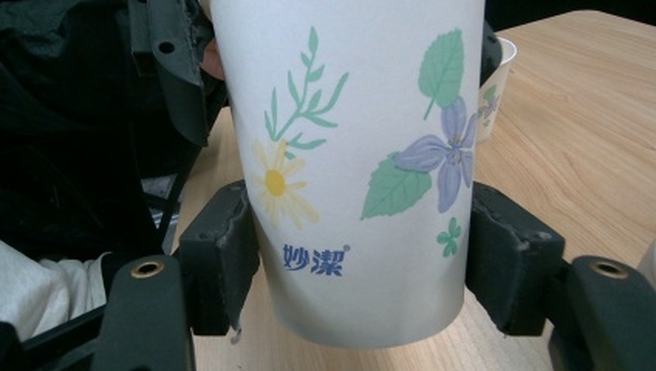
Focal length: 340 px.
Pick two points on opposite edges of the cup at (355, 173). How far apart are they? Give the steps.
Physical span ≈ 4.9 cm
Endpoints: (245, 173), (472, 173)
Apparent span = 472 - 245 = 227 px
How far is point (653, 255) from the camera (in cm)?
11.4
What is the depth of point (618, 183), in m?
0.253
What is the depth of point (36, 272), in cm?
25.3
